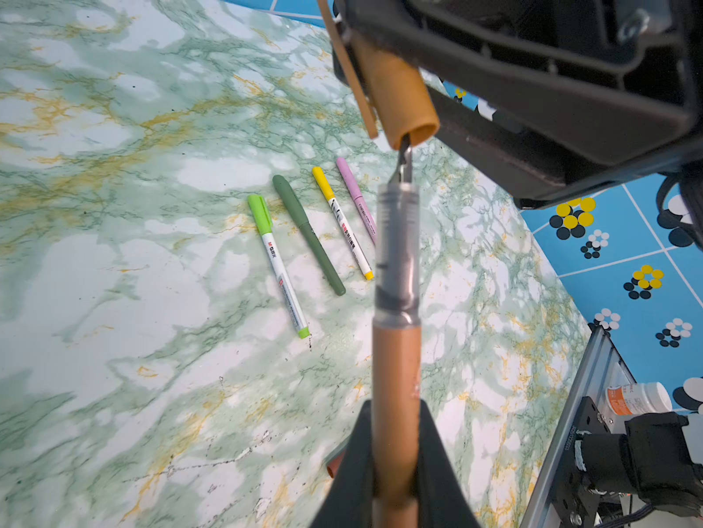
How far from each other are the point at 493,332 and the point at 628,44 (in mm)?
409

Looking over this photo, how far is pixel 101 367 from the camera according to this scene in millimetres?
221

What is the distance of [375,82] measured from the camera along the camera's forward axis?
6.7cm

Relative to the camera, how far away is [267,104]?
369 mm

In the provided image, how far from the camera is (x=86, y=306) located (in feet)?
0.750

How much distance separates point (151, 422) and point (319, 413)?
0.116 metres

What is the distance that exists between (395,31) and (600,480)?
538 mm

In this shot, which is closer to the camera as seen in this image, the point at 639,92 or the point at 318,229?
the point at 639,92

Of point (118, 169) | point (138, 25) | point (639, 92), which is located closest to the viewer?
point (639, 92)

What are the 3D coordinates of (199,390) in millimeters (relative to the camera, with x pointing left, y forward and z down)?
(108, 238, 85)

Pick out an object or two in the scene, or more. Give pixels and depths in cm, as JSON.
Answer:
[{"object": "brown pen", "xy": [395, 361], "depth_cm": 6.6}]

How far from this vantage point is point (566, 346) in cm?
49.4

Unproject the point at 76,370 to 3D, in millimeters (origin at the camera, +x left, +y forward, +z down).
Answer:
(168, 216, 61)

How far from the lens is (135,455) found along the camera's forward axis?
0.698ft

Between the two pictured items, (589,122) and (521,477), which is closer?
(589,122)

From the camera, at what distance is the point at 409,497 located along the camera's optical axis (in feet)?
0.211

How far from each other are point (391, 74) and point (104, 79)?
0.339 meters

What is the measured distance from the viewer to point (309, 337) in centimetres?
28.9
